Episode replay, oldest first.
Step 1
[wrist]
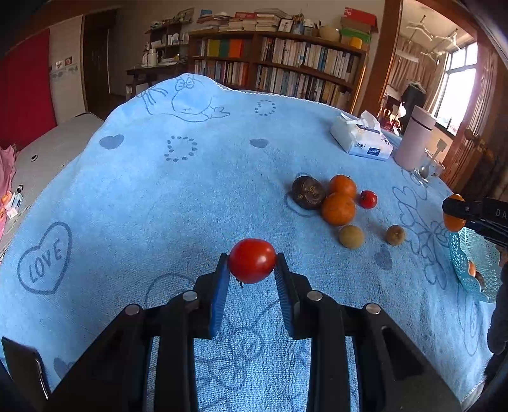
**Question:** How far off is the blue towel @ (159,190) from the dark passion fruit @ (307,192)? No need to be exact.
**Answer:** 170 mm

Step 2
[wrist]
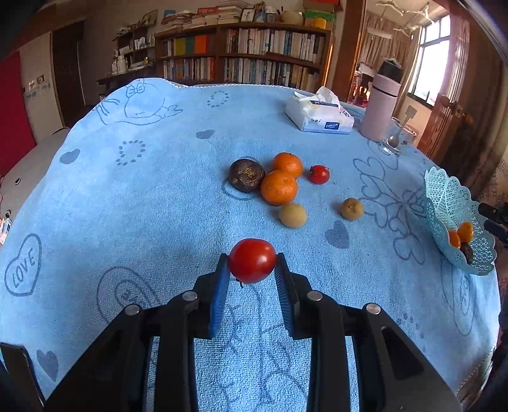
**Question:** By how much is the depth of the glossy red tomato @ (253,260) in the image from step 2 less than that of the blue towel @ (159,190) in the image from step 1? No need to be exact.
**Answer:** 98 mm

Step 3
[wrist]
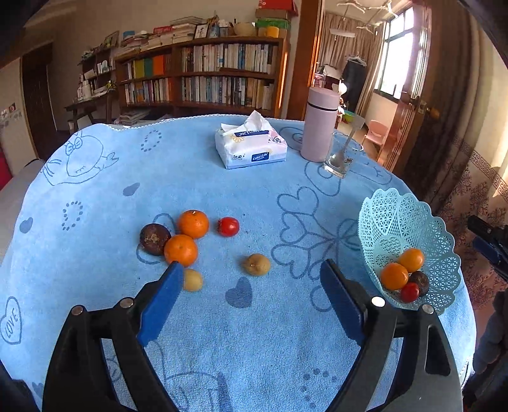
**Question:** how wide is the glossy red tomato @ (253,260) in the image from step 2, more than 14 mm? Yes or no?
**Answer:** Yes

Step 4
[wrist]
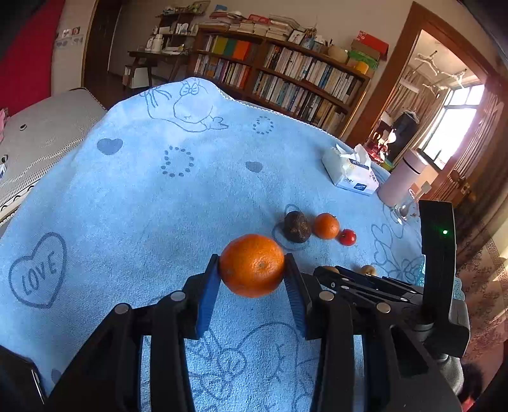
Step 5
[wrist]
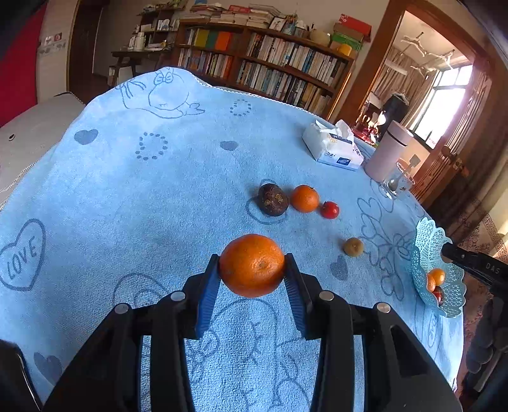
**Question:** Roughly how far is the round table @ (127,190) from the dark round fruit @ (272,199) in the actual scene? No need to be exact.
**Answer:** 173 mm

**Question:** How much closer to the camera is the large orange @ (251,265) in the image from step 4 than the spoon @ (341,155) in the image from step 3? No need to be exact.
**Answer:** 248 mm

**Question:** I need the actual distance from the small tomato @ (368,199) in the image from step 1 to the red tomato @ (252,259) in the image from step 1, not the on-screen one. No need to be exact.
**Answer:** 207 mm

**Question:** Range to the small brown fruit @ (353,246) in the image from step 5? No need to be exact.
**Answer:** 228 mm

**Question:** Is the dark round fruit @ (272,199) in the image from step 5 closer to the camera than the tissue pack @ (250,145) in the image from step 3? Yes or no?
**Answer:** Yes

